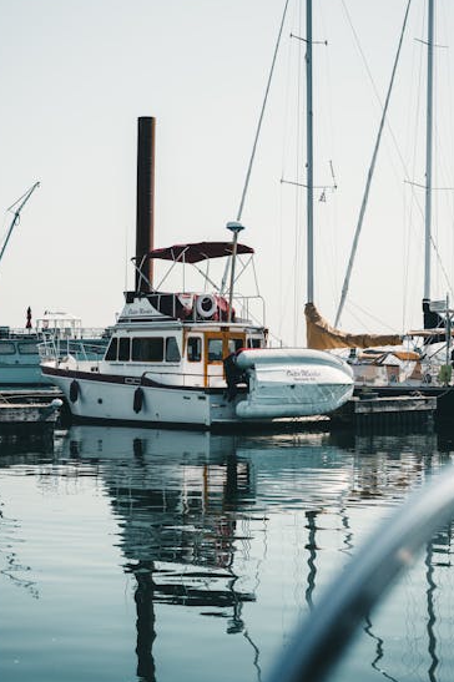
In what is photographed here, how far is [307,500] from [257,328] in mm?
18280

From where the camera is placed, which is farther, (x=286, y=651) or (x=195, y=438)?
(x=195, y=438)

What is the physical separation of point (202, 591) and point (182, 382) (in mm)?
24024

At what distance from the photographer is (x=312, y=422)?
117ft

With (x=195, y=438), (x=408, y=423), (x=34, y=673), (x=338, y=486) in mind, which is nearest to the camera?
(x=34, y=673)

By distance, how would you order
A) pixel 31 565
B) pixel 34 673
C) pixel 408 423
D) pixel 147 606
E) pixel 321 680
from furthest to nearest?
1. pixel 408 423
2. pixel 31 565
3. pixel 147 606
4. pixel 34 673
5. pixel 321 680

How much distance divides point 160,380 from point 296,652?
112ft

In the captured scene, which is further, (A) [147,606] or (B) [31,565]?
(B) [31,565]

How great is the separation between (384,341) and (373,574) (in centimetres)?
4002

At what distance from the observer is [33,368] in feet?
226

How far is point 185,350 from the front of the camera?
35.4m

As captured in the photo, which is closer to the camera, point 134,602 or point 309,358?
point 134,602

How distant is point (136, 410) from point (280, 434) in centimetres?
509

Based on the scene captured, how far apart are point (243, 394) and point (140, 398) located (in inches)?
152

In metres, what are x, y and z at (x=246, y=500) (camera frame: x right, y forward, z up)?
(0.34, 18.65, -2.85)

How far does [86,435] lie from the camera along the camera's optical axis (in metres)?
33.7

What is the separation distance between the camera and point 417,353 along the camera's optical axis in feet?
158

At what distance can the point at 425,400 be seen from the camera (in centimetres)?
3952

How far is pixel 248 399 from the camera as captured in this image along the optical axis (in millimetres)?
33488

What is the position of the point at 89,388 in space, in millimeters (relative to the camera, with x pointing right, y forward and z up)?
(-5036, 38030, -1734)

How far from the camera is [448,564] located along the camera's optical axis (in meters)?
12.8

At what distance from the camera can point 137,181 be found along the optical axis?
42584 mm

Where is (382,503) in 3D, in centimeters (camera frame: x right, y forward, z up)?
(276, 1869, -289)
